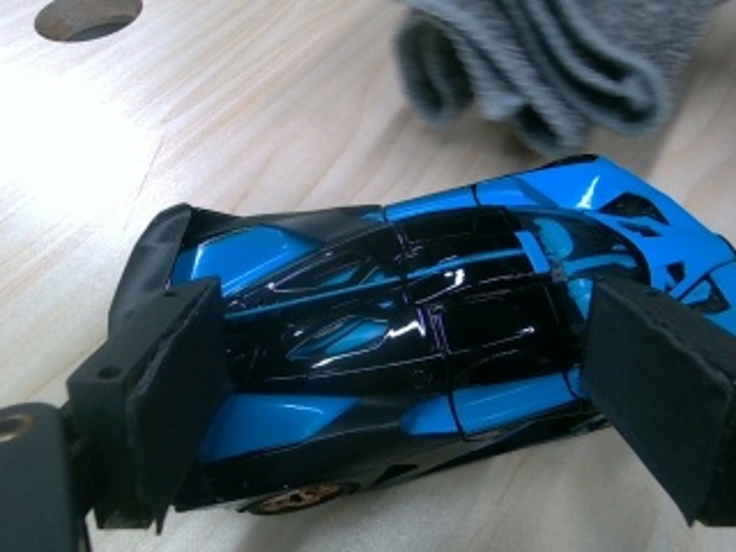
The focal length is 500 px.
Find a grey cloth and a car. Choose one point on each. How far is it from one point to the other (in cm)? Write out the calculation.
Grey cloth: at (564, 65), depth ≈ 14.8 cm
Car: at (408, 304), depth ≈ 9.2 cm
Difference across the image ≈ 8.6 cm
Depth difference = 14.8 − 9.2 = 5.6 cm
Distance = √(difference across the image² + depth difference²) = √(8.6² + 5.6²) = 10.3 cm
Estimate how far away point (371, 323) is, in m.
0.090
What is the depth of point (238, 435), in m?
0.084
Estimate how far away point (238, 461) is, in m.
0.082
